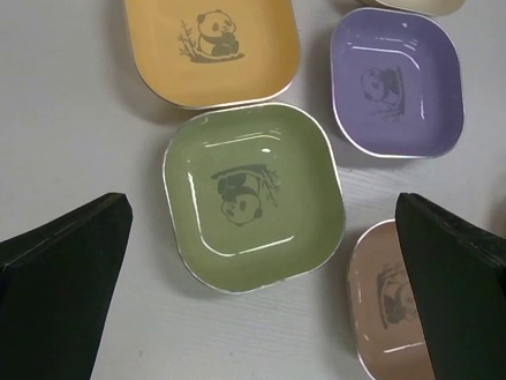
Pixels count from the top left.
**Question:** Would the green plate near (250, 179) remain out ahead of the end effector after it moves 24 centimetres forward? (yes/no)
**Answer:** No.

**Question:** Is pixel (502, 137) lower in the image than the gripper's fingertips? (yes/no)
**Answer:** No.

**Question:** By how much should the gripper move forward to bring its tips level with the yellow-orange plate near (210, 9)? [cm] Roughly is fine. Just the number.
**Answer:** 27

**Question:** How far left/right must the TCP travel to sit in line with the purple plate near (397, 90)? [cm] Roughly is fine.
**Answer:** 13 to the right

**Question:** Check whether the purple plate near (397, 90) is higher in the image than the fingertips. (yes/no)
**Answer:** Yes.

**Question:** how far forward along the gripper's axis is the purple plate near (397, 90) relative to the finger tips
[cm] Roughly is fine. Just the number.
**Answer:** 26

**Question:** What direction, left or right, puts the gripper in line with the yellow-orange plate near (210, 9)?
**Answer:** left

